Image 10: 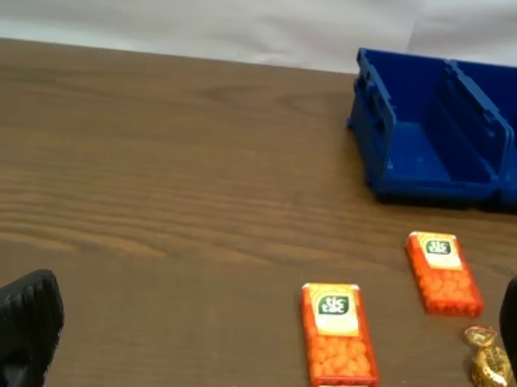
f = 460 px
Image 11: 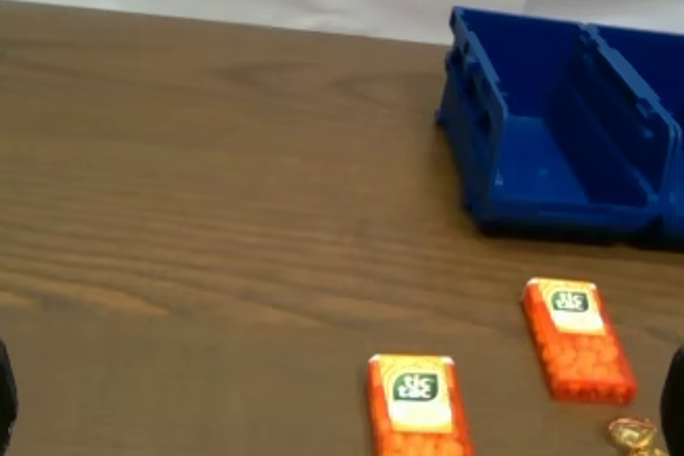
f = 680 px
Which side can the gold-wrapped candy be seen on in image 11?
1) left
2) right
2
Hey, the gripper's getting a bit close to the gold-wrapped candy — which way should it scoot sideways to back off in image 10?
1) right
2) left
2
